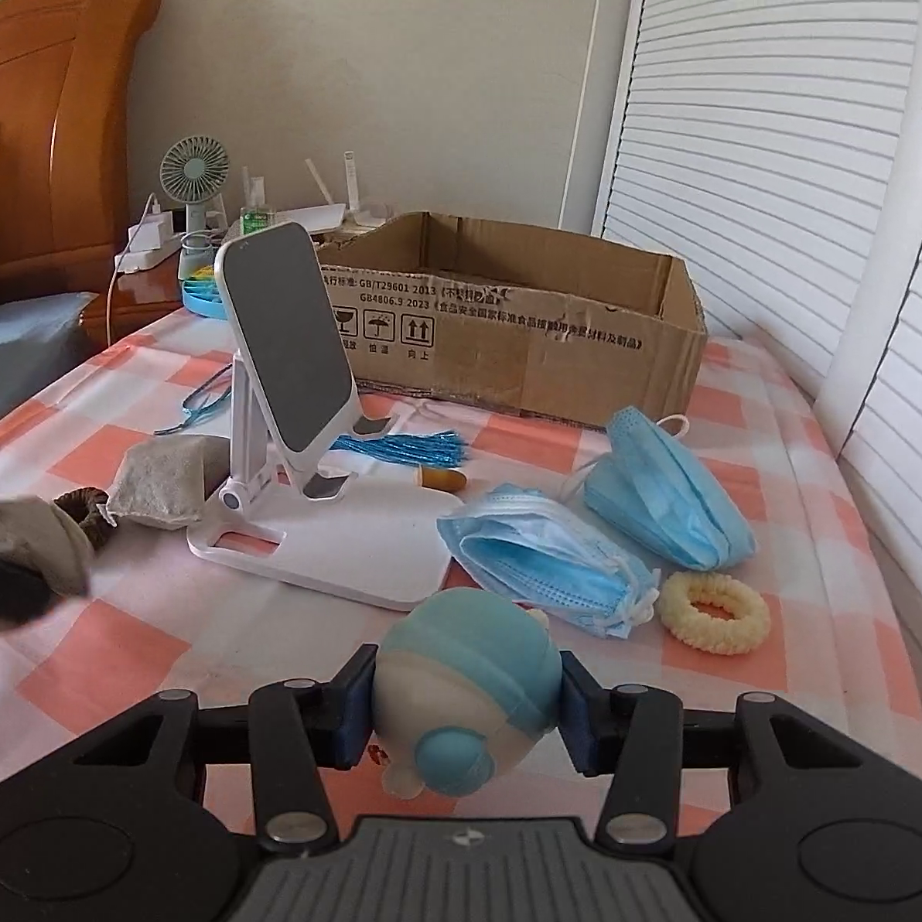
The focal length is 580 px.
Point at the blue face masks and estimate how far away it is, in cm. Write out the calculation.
Location: (550, 561)
Endpoints: (452, 512), (654, 603)
Size in the image = √((654 − 452)² + (603 − 512)²) = 222 px
Actual size ≈ 8.5 cm
Distance = focal length × actual size ÷ size in the image = 580 × 8.5 ÷ 222 = 22.2 cm
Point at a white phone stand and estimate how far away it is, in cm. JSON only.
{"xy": [302, 429], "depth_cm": 20.0}
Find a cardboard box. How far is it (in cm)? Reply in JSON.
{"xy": [527, 337], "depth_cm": 31.2}
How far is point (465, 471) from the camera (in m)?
0.29
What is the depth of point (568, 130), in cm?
87.7
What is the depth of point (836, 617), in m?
0.23
